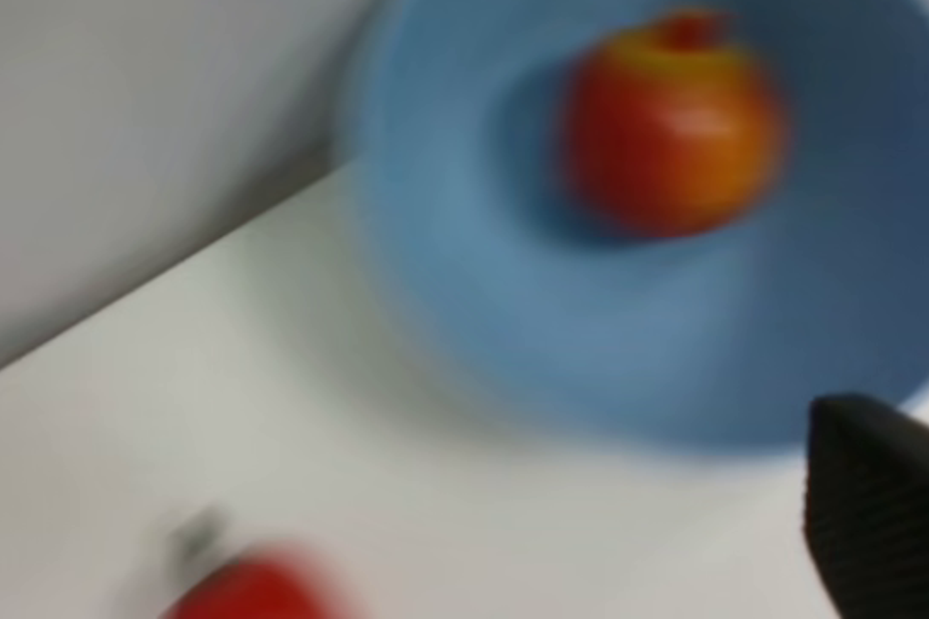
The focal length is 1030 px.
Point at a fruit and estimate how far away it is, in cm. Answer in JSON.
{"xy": [672, 120], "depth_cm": 36.2}
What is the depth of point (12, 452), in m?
0.428
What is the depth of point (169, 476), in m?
0.413
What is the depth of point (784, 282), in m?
0.391
